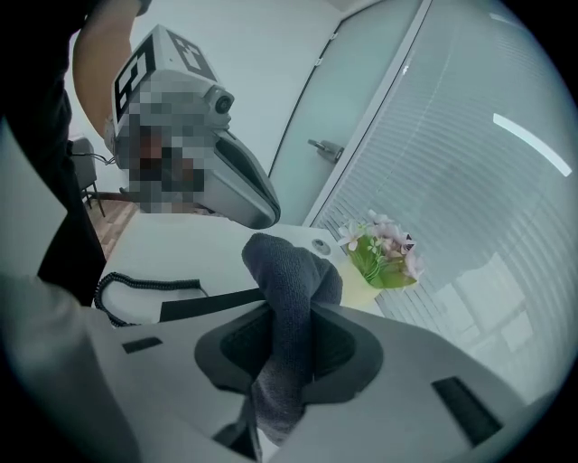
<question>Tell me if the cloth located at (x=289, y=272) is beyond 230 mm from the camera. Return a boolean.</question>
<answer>False</answer>
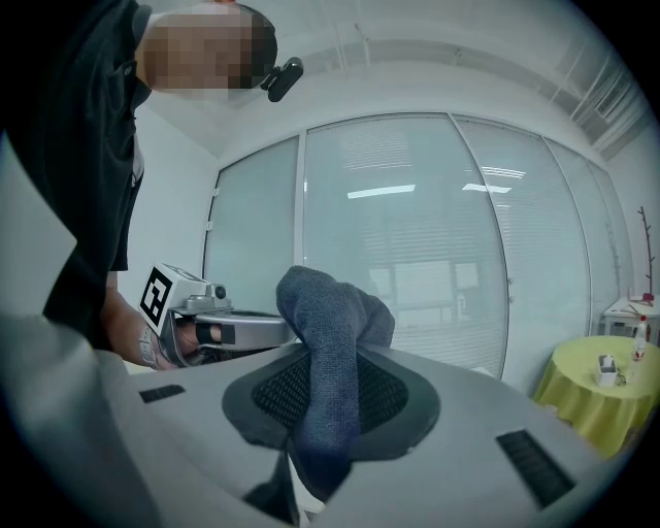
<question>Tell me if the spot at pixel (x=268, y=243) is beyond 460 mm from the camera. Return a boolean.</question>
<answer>True</answer>
